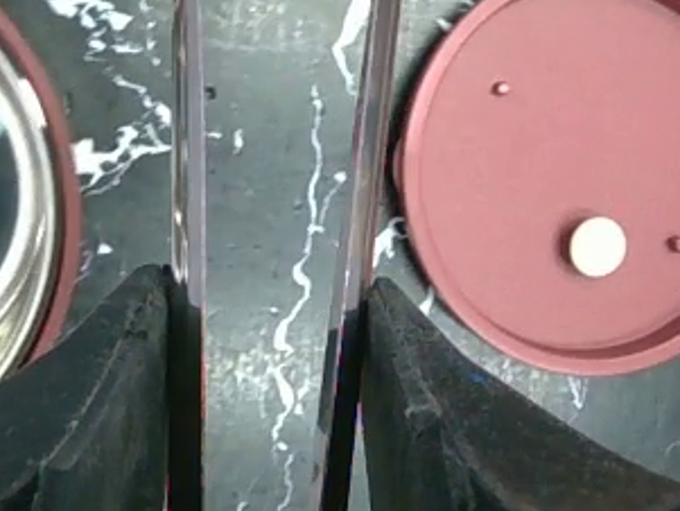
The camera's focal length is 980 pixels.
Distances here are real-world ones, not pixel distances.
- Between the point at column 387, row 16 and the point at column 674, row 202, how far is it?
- 12.7 cm
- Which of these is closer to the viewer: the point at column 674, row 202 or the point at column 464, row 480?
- The point at column 464, row 480
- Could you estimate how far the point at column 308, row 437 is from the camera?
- 34.6 cm
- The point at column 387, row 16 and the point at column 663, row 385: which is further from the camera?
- The point at column 663, row 385
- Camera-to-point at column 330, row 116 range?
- 33.1 cm
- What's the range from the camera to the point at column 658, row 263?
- 36.4 cm
